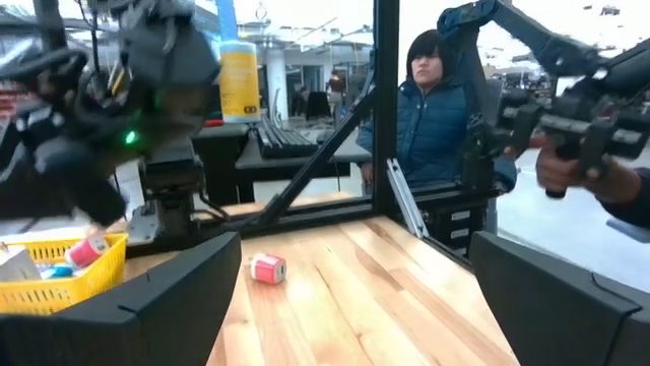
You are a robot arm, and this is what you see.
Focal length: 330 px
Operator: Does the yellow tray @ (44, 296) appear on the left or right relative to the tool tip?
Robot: left
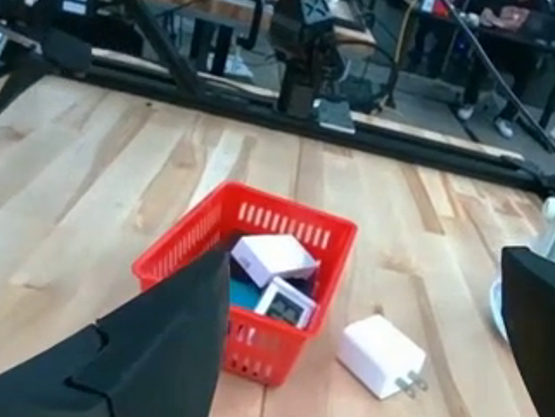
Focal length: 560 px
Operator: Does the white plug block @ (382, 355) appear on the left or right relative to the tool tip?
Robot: right
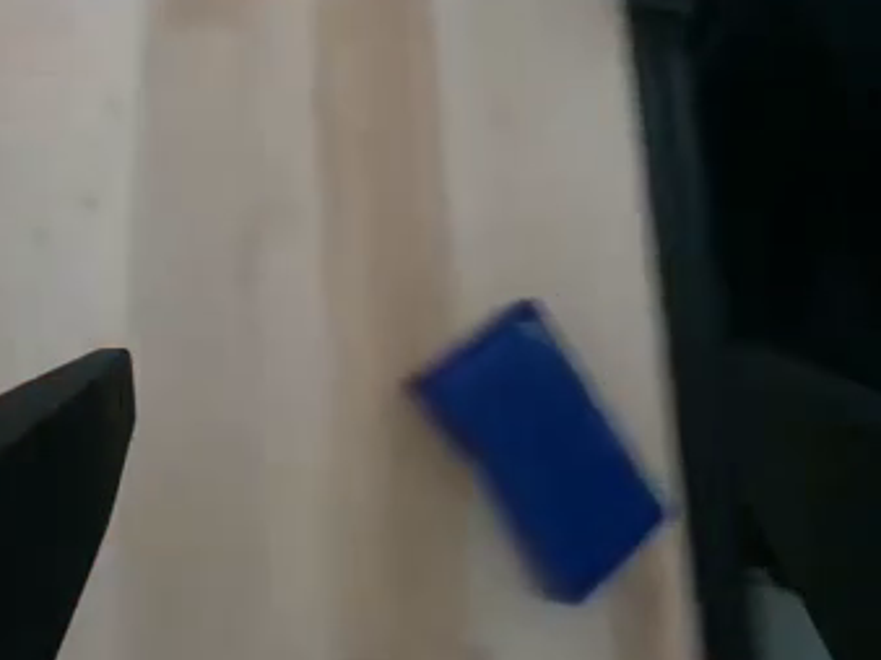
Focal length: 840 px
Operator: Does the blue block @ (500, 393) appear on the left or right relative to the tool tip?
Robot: right
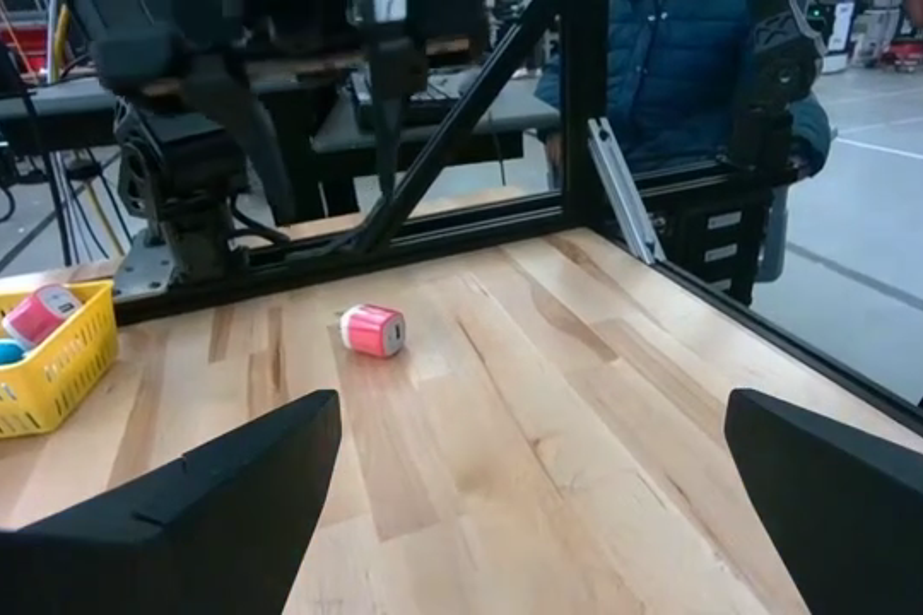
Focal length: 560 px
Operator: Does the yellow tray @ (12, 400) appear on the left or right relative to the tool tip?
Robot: left
